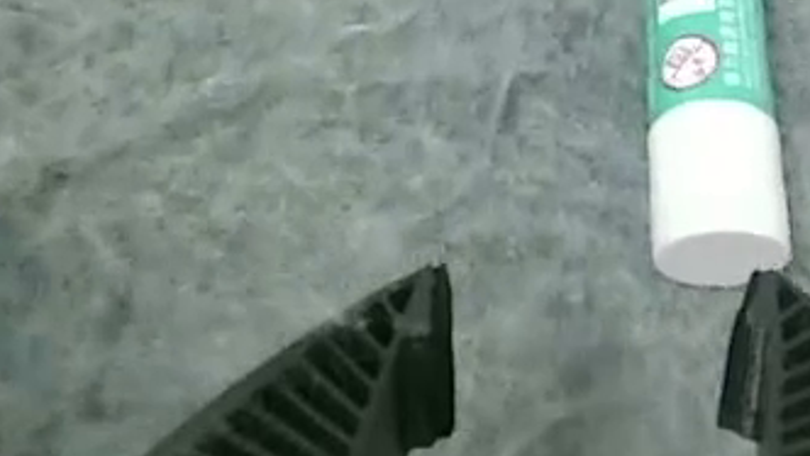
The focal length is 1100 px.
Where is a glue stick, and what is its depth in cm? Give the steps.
Position in the image: (718, 181)
Opposite edges: (647, 59), (764, 55)
Span in pixels = √((764 - 647)² + (59 - 55)²) = 117 px
Physical span ≈ 2.5 cm
Distance = focal length × physical span / span in pixels = 1100 × 2.5 / 117 = 23.5 cm
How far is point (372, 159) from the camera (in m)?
0.22
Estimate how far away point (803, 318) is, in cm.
11.6
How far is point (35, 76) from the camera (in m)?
0.21
